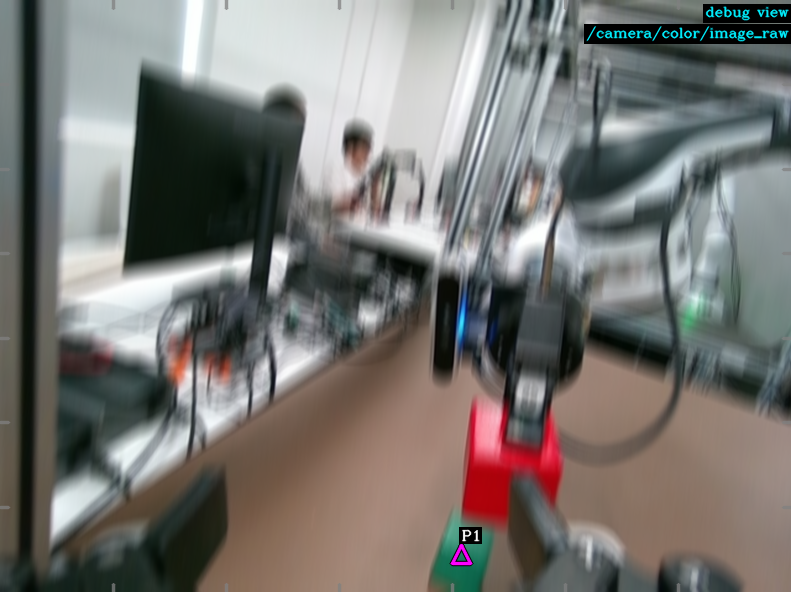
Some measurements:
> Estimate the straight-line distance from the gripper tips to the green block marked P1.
362 millimeters from the fingertips.
